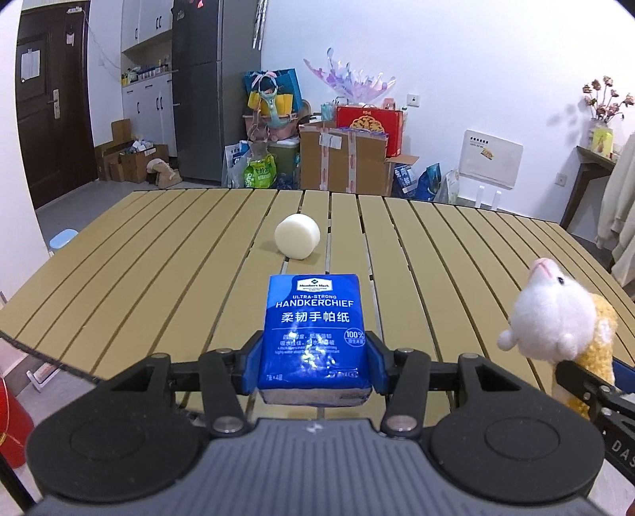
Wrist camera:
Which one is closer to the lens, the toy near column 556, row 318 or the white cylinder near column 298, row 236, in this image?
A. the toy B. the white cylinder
A
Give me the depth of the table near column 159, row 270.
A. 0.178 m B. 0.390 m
B
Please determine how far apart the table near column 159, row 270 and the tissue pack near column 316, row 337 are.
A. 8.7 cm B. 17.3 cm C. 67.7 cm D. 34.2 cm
D
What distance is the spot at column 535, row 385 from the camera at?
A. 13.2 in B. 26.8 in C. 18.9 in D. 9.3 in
D
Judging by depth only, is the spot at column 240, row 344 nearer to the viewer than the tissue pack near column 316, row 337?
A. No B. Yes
A
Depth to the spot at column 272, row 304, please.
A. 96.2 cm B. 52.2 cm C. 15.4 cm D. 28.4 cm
C
